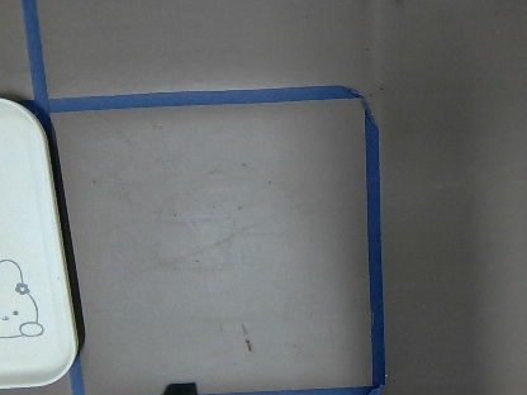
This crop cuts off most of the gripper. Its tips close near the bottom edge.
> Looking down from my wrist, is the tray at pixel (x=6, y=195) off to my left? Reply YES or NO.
YES.
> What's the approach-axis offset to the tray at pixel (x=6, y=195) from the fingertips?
That'd be 279 millimetres.
